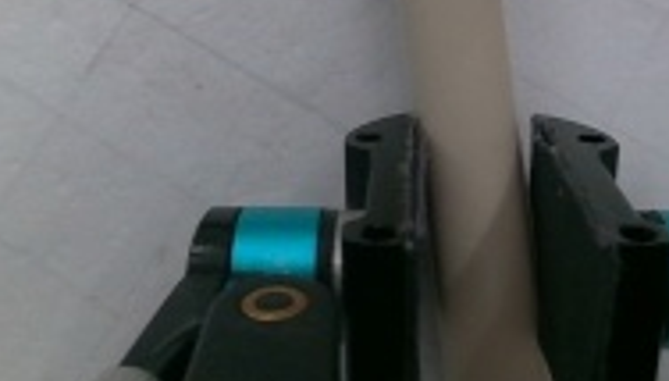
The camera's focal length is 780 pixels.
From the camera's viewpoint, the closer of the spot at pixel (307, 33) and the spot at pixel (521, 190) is the spot at pixel (521, 190).
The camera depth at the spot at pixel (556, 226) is 8.3 centimetres.
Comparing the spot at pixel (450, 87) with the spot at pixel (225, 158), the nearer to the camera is the spot at pixel (450, 87).
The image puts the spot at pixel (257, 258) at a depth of 8.0 centimetres.
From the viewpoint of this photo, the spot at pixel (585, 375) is 7.4 centimetres away.
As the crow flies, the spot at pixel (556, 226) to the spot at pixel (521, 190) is 1.2 centimetres.
